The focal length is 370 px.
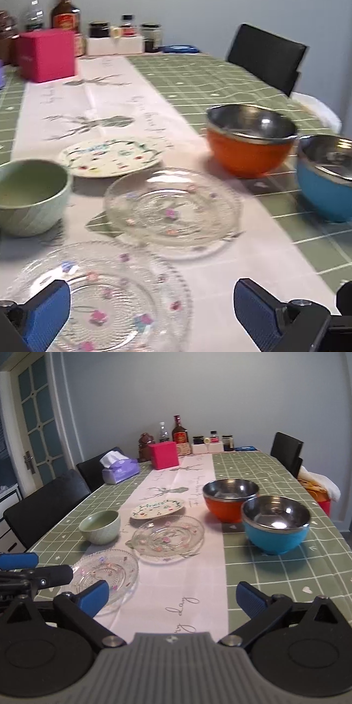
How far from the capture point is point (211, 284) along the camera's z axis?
12.68 inches

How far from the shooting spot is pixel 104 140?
55.6cm

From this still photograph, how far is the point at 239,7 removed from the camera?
1319 millimetres

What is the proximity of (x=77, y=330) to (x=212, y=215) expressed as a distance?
205 mm

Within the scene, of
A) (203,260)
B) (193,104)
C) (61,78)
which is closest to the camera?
(203,260)

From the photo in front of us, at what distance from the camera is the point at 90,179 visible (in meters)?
0.467

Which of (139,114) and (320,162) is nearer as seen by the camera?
(320,162)

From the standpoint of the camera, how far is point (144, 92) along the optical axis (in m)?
0.808

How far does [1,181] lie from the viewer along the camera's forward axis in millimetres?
376

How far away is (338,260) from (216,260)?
0.134 m

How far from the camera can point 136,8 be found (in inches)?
47.67

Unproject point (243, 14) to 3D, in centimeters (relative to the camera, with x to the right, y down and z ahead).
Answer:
(26.7, -63.1, 133.4)

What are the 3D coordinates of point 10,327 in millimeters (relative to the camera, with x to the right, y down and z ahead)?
(-40, 37, 79)

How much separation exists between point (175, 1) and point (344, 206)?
109.7 centimetres

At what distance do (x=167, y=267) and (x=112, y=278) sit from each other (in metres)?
0.052

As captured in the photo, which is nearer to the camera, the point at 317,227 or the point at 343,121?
the point at 317,227

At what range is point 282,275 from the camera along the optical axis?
338 millimetres

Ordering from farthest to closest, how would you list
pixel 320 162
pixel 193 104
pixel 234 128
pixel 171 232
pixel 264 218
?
1. pixel 193 104
2. pixel 234 128
3. pixel 320 162
4. pixel 264 218
5. pixel 171 232

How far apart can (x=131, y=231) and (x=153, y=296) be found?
3.54 inches

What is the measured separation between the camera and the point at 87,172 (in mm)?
462

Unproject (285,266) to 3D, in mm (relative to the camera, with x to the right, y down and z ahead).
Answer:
(110, 88, 349)

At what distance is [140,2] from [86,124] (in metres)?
0.777

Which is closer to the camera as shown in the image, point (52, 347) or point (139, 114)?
point (52, 347)
